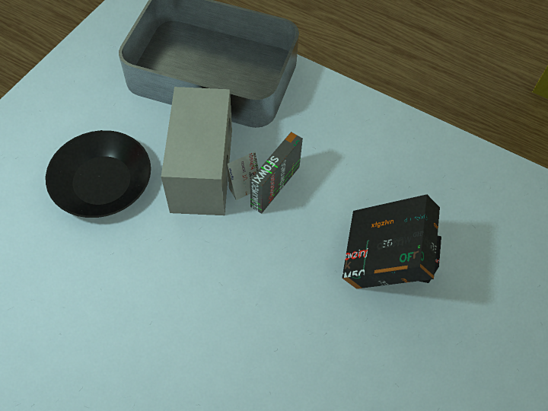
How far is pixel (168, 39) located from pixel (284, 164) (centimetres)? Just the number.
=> 34.2
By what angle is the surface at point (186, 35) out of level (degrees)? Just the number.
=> 0
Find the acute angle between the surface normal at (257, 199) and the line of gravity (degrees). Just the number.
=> 90
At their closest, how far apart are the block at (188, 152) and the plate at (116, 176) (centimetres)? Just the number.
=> 3.0
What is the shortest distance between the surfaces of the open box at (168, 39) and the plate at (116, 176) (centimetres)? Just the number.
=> 8.8
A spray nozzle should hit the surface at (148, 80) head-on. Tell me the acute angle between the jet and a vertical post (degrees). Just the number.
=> 90
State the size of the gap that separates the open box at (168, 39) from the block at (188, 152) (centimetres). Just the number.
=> 1.6
